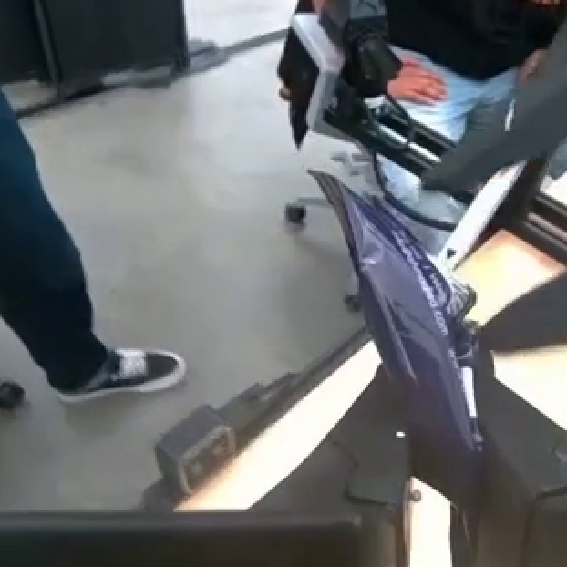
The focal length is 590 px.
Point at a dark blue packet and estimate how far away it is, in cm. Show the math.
Position in the image: (416, 301)
Opposite edges: (383, 365), (474, 334)
Size in pixels = √((474 - 383)² + (365 - 334)²) = 96 px
Real size ≈ 1.3 cm
Depth = focal length · real size / size in pixels = 590 · 1.3 / 96 = 8.0 cm
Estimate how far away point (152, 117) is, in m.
2.196
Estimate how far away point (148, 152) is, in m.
2.050
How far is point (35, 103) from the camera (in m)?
2.135
